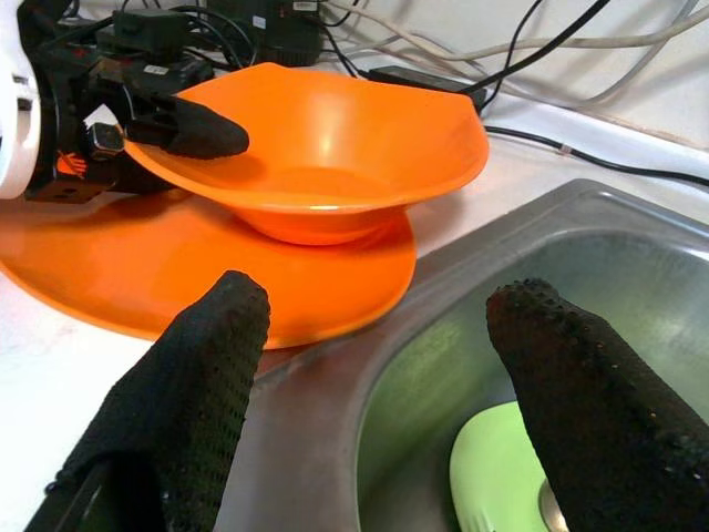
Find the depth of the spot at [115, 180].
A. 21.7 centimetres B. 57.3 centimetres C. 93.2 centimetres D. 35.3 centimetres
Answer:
A. 21.7 centimetres
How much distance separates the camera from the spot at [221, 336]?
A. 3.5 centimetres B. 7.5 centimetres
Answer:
B. 7.5 centimetres
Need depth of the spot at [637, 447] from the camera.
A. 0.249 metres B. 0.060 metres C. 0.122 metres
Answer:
B. 0.060 metres
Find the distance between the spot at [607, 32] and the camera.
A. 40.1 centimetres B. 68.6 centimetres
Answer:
A. 40.1 centimetres
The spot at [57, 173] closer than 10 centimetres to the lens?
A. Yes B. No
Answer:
B. No
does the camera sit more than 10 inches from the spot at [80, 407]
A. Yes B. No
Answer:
B. No
